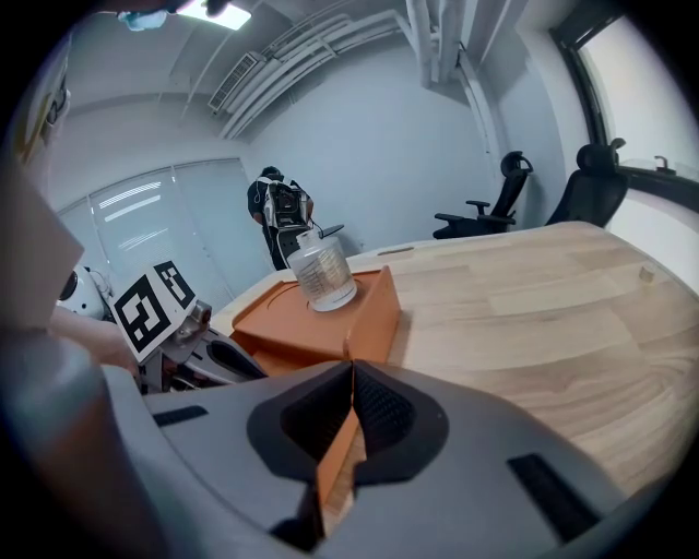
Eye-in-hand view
(1) What's the extra depth of the surface at (363, 247) beyond the surface at (478, 275)? Reply in plain English.
Solution: The depth of the surface at (363, 247) exceeds that of the surface at (478, 275) by 2.04 m.
(2) For this image, determine the depth of the surface at (213, 309). Reply in plain English.
Solution: As far as I can tell, the surface at (213, 309) is 1.74 m from the camera.
(3) What is the depth value of the surface at (485, 175)? Reply in plain English.
Solution: The distance between the camera and the surface at (485, 175) comes out to 1.28 m.
(4) What's nearer the camera in this picture, the surface at (424, 181) or the surface at (333, 251)? Reply in plain English.
Solution: From the camera's viewpoint, the closer of the surface at (424, 181) and the surface at (333, 251) is the surface at (333, 251).
(5) How far is the surface at (359, 239) from me, looking through this camera? Reply in plain English.
Solution: Looking through the camera, the surface at (359, 239) is about 2.25 m away.
